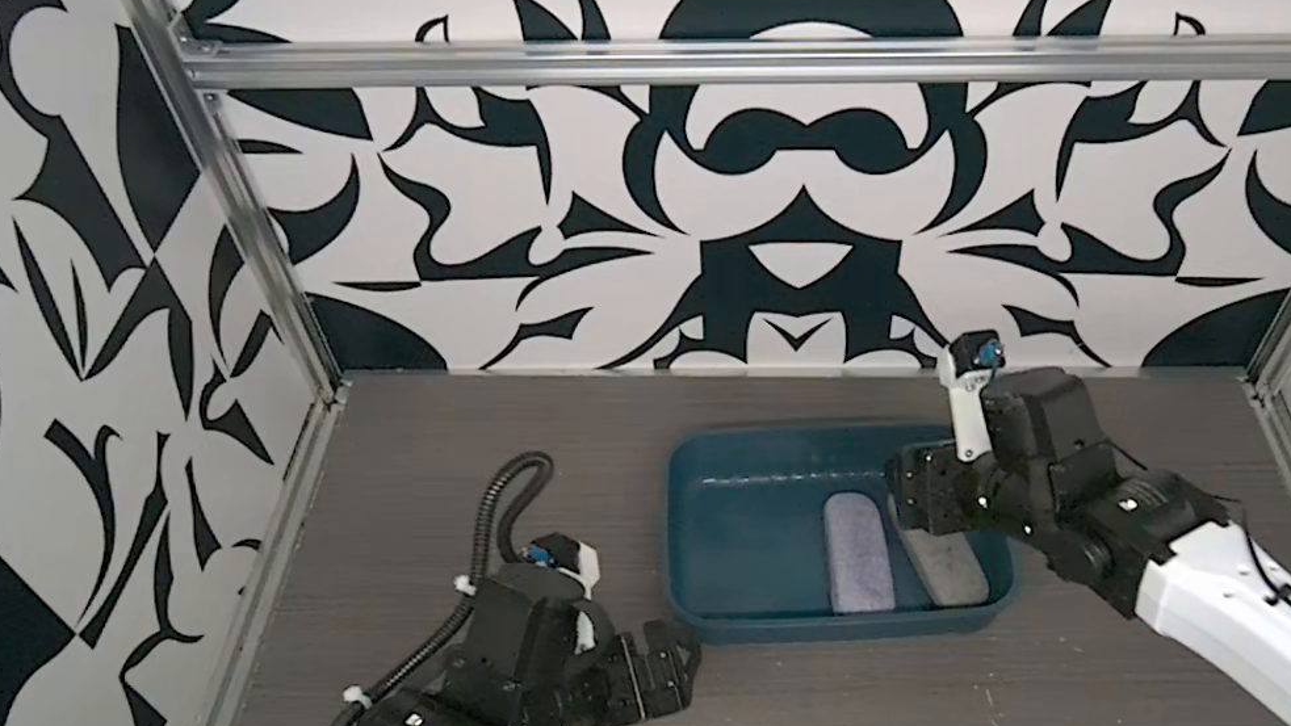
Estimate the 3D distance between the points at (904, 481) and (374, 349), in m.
0.785
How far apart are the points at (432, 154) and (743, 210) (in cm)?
33.2
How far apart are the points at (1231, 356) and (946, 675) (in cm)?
62.2
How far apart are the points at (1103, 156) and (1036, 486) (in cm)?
59.6
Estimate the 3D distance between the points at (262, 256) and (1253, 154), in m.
1.074
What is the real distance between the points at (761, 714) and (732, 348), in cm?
49.1
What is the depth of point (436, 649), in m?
0.611
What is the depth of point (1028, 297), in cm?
119.3
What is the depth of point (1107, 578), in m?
0.587
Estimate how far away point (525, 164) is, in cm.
105.2
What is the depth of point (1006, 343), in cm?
124.5
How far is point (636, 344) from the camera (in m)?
1.250
